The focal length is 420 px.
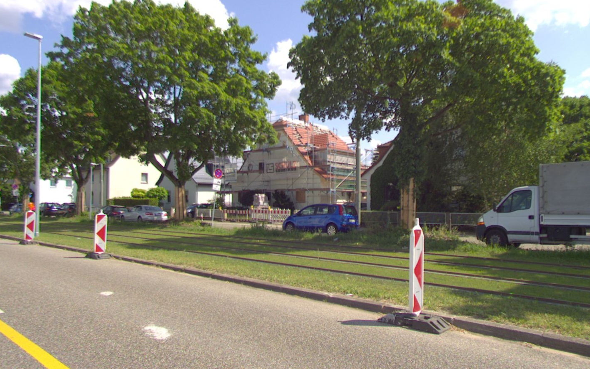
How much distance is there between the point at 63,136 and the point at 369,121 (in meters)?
32.1

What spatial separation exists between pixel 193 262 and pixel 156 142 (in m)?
18.2

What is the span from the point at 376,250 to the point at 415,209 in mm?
3762

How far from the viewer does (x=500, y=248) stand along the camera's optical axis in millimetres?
12326

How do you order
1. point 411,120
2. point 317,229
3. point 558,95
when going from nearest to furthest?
point 558,95 → point 411,120 → point 317,229

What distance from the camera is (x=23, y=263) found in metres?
10.4

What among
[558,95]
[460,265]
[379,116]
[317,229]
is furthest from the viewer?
[379,116]

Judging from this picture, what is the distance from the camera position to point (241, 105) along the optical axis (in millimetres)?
25803

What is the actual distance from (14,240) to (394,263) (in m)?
16.0

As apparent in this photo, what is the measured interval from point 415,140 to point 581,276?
880 cm

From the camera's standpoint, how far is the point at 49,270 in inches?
366

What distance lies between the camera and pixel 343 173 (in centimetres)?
3698

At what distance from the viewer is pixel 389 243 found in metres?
14.8

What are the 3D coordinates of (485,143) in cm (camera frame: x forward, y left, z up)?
(2113, -984, 205)

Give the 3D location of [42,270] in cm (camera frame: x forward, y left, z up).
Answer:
(918, 544, -181)

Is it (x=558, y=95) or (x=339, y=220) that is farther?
(x=339, y=220)

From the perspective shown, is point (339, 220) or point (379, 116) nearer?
point (339, 220)

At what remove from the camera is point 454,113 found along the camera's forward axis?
19.1 meters

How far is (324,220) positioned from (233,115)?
33.2ft

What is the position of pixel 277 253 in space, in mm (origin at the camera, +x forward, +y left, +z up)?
(13005, 535, -2076)

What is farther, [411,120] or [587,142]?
[587,142]

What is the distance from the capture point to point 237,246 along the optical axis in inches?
602

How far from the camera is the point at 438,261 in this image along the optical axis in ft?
34.8
